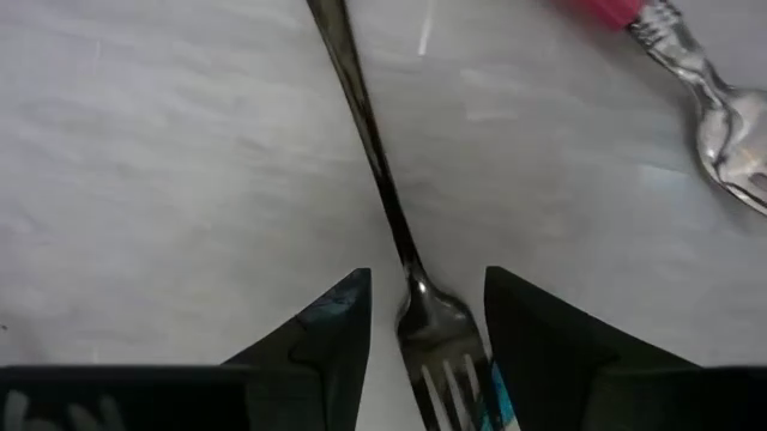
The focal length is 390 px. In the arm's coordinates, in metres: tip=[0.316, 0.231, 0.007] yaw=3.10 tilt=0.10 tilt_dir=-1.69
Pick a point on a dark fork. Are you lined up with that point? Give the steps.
Dark fork: pixel (438, 334)
Where the gripper would land: (420, 277)
Gap right in the image ≈ 0.005 m
Gap up in the image ≈ -0.017 m
Image right, in the arm's axes = (cos(yaw), sin(yaw)) = (cos(3.10), sin(3.10)) = (-0.999, 0.042)
Image up, in the arm's axes = (-sin(yaw), cos(yaw)) = (-0.042, -0.999)
Move = gap right × image right + gap up × image up = 0.005 × (-0.999, 0.042) + (-0.017) × (-0.042, -0.999) = (-0.004, 0.017) m
Goal = tip + move = (0.316, 0.231) + (-0.004, 0.017) = (0.312, 0.248) m
Distance to move = √((-0.004)² + 0.017²) = 0.017 m
Lined up (within 0.02 m)? 0.017 < 0.02, so yes
